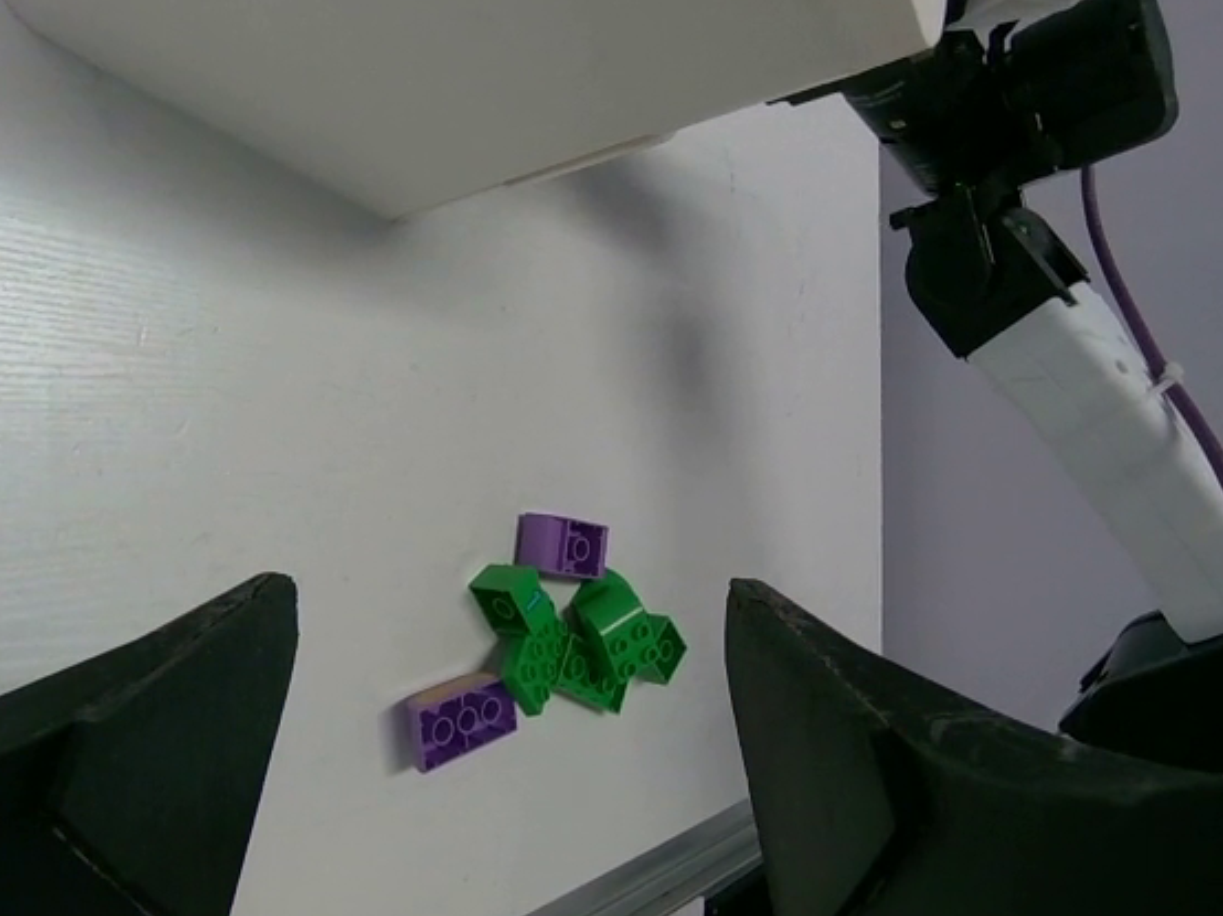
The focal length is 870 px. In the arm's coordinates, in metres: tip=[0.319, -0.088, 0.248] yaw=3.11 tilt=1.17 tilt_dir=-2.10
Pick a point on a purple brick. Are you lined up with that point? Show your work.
Purple brick: pixel (458, 716)
Spot straight below the gripper: (38, 569)
Error right in the image ≈ 0.184 m
Error up in the image ≈ -0.073 m
Image right, in the arm's axes = (cos(yaw), sin(yaw)) = (cos(3.11), sin(3.11)) = (-1.000, 0.032)
Image up, in the arm's axes = (-sin(yaw), cos(yaw)) = (-0.032, -1.000)
Move = error right · image right + error up · image up = 0.184 · (-1.000, 0.032) + (-0.073) · (-0.032, -1.000) = (-0.182, 0.079) m
New position = tip + move = (0.319, -0.088) + (-0.182, 0.079) = (0.137, -0.009) m
Length of the move = √((-0.182)² + 0.079²) = 0.198 m
Lined up (within 0.02 m)? 0.198 ≥ 0.02, so no
